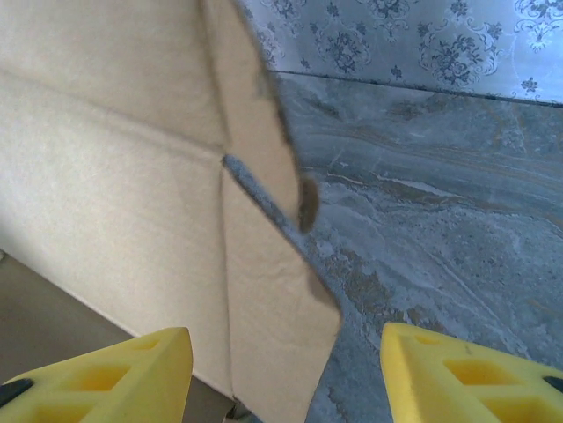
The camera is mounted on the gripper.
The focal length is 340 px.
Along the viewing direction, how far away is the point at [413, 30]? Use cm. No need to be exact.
30 cm
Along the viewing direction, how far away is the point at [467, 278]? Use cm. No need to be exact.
23 cm
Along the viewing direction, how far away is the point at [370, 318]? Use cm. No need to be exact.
24 cm
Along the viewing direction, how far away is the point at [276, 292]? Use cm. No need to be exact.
12 cm
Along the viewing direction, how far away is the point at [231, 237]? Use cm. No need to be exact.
12 cm
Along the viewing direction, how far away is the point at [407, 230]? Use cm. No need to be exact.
27 cm
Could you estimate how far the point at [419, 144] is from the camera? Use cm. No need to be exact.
31 cm
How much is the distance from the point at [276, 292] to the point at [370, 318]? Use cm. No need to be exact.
14 cm
